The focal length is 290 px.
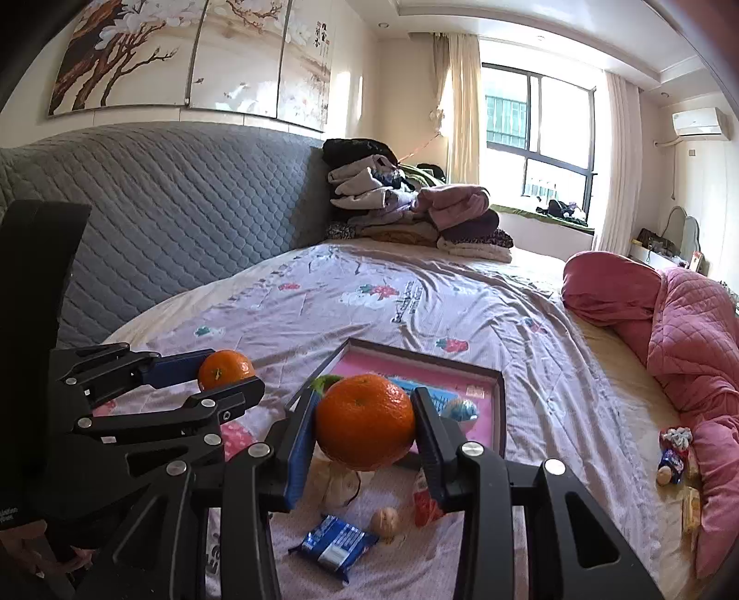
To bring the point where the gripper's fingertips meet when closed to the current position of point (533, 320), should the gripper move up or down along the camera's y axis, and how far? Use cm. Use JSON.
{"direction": "up", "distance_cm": 4.4}

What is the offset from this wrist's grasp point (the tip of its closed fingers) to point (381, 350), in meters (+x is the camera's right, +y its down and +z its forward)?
(0.027, 0.017, 0.419)

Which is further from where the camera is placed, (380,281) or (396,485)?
(380,281)

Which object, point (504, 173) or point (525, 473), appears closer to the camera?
point (525, 473)

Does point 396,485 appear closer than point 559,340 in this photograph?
Yes

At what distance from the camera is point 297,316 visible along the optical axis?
0.676m

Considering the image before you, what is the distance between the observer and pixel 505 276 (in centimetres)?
104.3

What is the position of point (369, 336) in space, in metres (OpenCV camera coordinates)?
(0.007, 0.029, 0.620)

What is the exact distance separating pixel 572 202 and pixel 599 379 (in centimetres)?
327.4

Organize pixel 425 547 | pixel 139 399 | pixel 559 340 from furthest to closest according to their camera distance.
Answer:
pixel 559 340 > pixel 139 399 > pixel 425 547

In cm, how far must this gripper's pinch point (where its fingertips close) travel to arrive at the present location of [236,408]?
7.1

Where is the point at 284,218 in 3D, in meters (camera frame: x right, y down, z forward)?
(-0.377, -0.478, 1.201)

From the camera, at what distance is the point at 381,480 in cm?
30.9

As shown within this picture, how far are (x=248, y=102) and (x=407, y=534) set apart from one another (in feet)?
5.453

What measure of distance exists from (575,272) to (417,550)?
3.220 ft

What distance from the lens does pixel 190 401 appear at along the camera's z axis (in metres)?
0.115

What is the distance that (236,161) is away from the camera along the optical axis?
2.865 ft

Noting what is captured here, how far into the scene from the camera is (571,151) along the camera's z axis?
2366 millimetres

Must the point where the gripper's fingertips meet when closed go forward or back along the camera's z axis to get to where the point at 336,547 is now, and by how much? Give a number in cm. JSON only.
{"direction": "forward", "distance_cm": 8.5}

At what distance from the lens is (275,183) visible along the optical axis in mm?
1111

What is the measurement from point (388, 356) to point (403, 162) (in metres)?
2.621

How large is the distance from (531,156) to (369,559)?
12.726 ft

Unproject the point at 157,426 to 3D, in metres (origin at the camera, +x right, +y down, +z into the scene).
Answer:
(-0.085, 0.042, 0.086)

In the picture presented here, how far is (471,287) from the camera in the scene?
885mm

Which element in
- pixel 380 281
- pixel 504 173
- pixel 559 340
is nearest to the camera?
pixel 559 340

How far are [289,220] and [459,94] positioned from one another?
225.8 cm

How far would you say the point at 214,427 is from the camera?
0.107 meters
